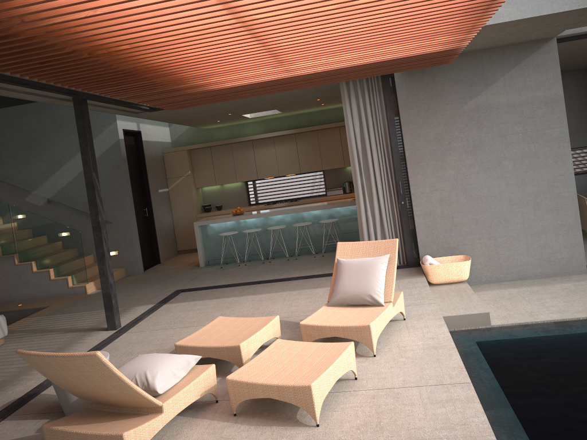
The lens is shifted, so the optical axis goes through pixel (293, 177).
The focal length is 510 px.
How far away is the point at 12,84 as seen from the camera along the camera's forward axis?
5.00m

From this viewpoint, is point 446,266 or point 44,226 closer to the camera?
point 446,266

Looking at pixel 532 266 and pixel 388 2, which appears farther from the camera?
pixel 532 266

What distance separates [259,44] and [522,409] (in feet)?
11.6

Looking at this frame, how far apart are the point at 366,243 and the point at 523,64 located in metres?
3.61

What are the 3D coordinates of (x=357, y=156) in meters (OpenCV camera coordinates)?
(1.00, -0.32, 7.84)

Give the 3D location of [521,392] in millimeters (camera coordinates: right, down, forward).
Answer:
(1814, 1705, 4022)

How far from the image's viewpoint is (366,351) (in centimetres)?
452

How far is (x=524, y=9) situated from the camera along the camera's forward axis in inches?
218

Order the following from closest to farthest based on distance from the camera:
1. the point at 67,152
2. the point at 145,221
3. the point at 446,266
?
the point at 446,266 → the point at 67,152 → the point at 145,221

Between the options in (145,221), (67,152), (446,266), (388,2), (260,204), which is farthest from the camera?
(260,204)

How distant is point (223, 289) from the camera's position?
25.9ft

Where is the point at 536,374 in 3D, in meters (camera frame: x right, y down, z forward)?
(2.05, 1.67, 4.28)

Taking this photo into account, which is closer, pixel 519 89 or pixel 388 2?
pixel 388 2

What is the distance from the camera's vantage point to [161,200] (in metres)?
11.8

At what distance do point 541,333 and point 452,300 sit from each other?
1.17 m

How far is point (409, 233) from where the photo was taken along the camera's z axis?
7.49 metres

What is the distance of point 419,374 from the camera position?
391cm

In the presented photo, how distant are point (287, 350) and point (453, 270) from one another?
352 cm

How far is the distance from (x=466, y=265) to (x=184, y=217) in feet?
24.1

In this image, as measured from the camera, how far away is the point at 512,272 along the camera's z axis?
7094 millimetres

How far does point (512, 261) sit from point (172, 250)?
7.71 meters

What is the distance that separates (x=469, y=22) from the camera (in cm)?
457
